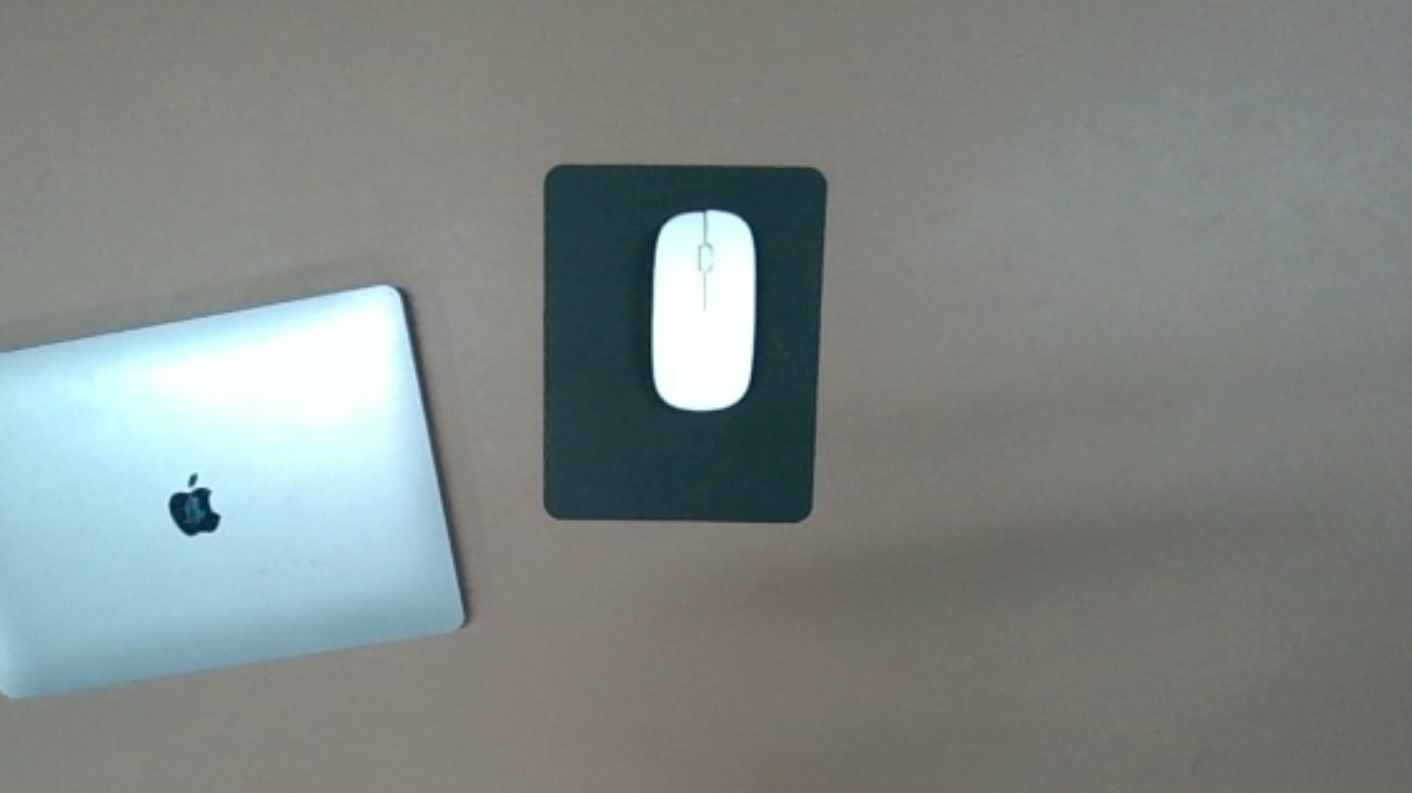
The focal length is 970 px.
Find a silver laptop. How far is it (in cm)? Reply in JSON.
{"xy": [191, 496], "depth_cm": 59.1}
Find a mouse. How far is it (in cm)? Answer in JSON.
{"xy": [702, 296], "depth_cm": 55.4}
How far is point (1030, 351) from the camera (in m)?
0.58
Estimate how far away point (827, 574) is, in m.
0.60
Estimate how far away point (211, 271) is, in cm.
57.5
